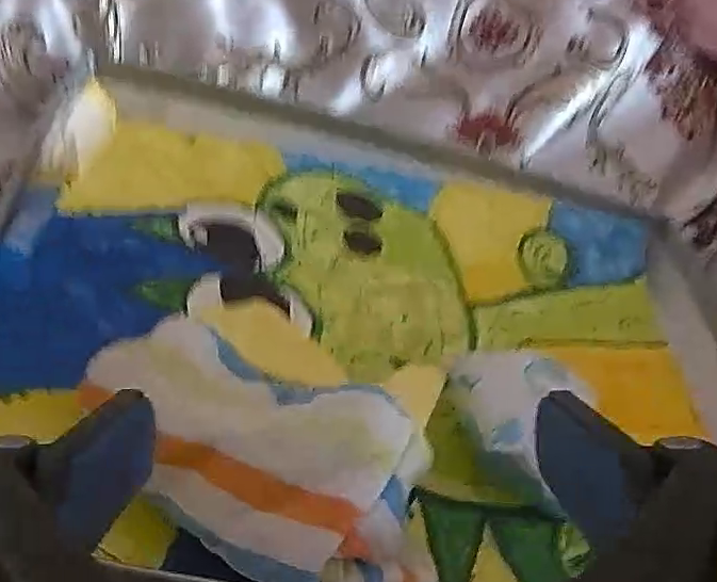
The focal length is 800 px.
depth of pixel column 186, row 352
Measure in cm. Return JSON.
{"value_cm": 26.0}
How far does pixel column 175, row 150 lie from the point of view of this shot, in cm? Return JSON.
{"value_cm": 38.4}
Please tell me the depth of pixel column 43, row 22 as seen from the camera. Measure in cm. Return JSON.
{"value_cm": 36.2}
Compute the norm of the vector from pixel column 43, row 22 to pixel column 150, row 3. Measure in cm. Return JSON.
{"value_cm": 6.3}
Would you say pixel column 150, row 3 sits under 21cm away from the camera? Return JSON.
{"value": false}
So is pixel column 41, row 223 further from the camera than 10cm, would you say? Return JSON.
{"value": true}
